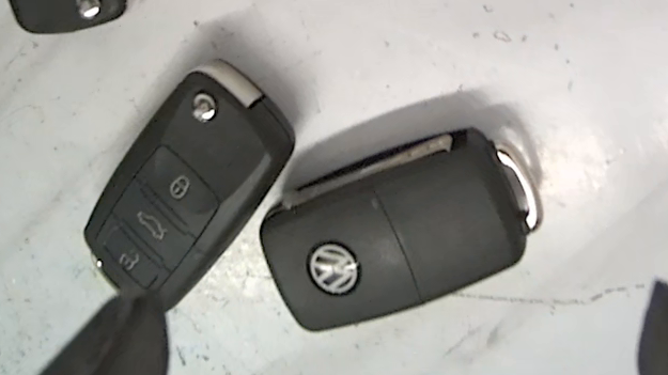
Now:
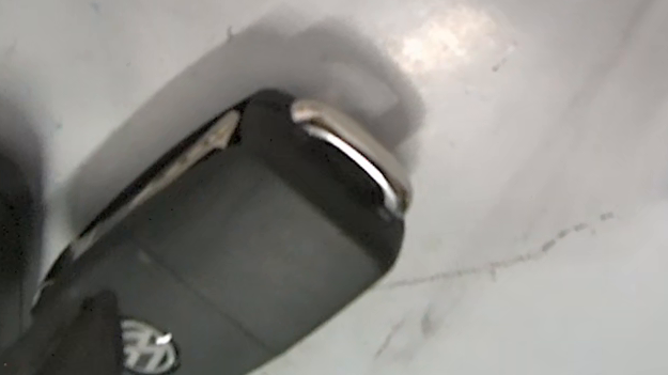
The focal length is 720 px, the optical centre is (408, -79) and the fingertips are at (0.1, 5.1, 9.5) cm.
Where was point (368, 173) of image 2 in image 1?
[525, 197]
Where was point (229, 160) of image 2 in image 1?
[453, 156]
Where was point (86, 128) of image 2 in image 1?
[334, 118]
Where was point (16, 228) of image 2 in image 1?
[281, 163]
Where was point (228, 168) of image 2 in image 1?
[452, 161]
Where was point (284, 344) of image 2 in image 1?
[428, 297]
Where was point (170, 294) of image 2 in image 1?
[379, 233]
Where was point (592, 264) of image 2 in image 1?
[621, 319]
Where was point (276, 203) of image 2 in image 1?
[473, 192]
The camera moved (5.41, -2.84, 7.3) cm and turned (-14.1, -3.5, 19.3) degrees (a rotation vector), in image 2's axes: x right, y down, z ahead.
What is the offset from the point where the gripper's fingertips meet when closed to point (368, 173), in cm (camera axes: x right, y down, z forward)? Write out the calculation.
Same point in image 1: (525, 197)
Lens distortion: small
Corrected for the turn = (525, 197) rotated by (14.1, 3.5, -19.3) degrees = (616, -45)
Shift in x = 616 - 368 = 248 px
Pixels from centre = 616 - 408 = 208 px
Depth = (focal length · move right - pixels from centre · move ahead) / shift = (720 · 5.41 - 208 · 7.3) / 248 = (3895.2 - 1518.4) / 248 = 2376.8 / 248 = 9.6 cm
Right of the camera ≈ -0.5 cm
Down from the camera ≈ 3.1 cm
From the fingertips = (right, down, depth) - fingertips = (-0.5, 3.1, 9.6) - (0.1, 5.1, 9.5) = (-0.6, -2.0, 0.1) cm
Between the fingers? maybe
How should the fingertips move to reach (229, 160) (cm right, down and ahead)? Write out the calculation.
Same point in image 1: (453, 156)
Lens distortion: small
Corrected for the turn = (453, 156) rotated by (14.1, 3.5, -19.3) degrees = (538, -59)
Shift in x = 538 - 229 = 309 px
Pixels from centre = 538 - 408 = 130 px
Depth = (focal length · move right - pixels from centre · move ahead) / shift = (720 · 5.41 - 130 · 7.3) / 309 = (3895.2 - 949) / 309 = 2946.2 / 309 = 9.5 cm
Right of the camera ≈ -2.4 cm
Down from the camera ≈ 3.0 cm
From the fingertips = (right, down, depth) - fingertips = (-2.4, 3.0, 9.5) - (0.1, 5.1, 9.5) = (-2.5, -2.1, 0.0) cm
Between the fingers? no
